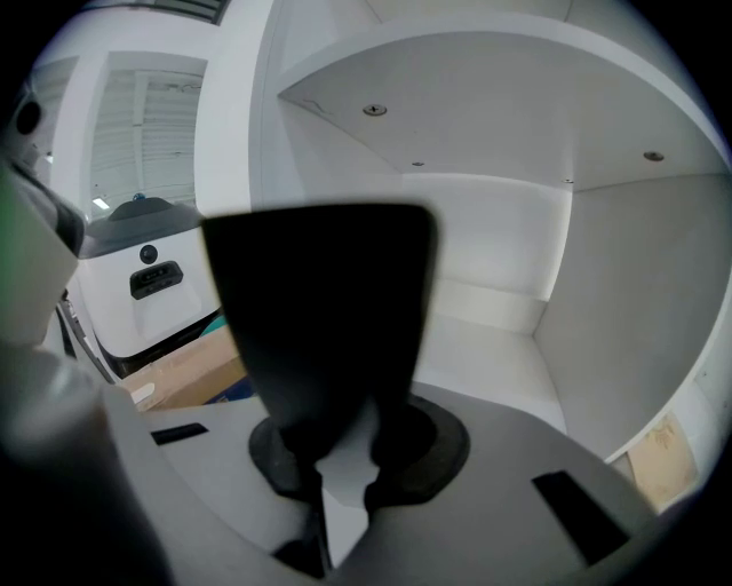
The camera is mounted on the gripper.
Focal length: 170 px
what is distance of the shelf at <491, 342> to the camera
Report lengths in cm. I'd say 22.0 cm.
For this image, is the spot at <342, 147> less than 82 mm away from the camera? no
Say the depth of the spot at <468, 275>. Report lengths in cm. About 26.0 cm.
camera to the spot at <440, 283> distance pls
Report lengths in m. Depth: 0.283 m.
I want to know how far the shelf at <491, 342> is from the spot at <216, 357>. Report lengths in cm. I get 53.1 cm.
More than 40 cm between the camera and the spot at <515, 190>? no
